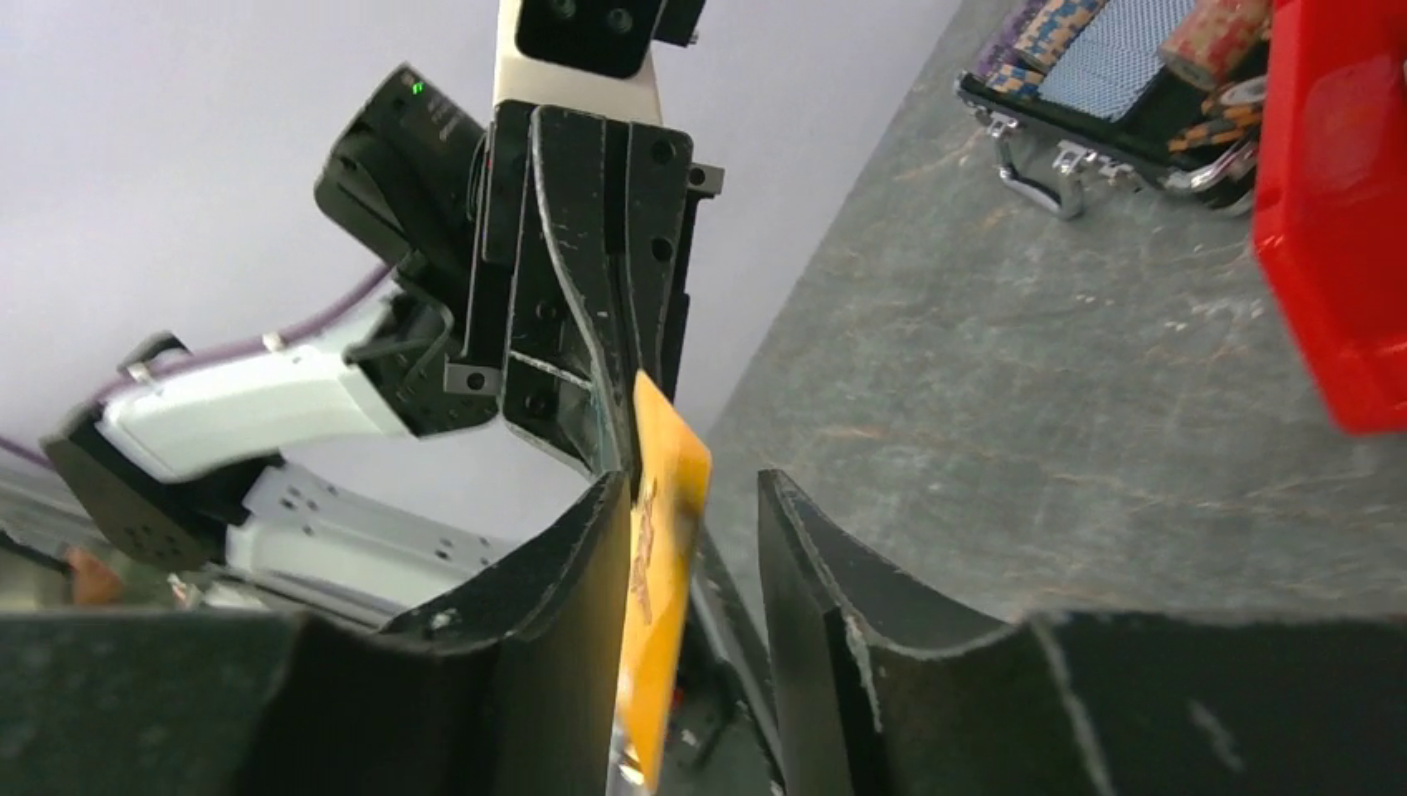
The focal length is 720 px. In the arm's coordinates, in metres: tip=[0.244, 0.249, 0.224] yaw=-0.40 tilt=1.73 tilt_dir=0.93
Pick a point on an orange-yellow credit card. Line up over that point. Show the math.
Orange-yellow credit card: pixel (676, 460)
Spot straight below the gripper: (694, 482)
Gap right in the image ≈ 0.005 m (as if seen from straight overhead; perspective puts the point's pixel left of the landing spot)
Gap up in the image ≈ -0.003 m
Image right, in the arm's axes = (cos(yaw), sin(yaw)) = (cos(-0.40), sin(-0.40)) = (0.921, -0.389)
Image up, in the arm's axes = (-sin(yaw), cos(yaw)) = (0.389, 0.921)
Move = gap right * image right + gap up * image up = 0.005 * (0.921, -0.389) + (-0.003) * (0.389, 0.921) = (0.003, -0.005) m
Target = tip + move = (0.244, 0.249) + (0.003, -0.005) = (0.247, 0.244) m
Length of the move = sqrt(0.003^2 + (-0.005)^2) = 0.006 m
Lined up to begin with (within 0.02 m)? 0.006 < 0.02, so yes
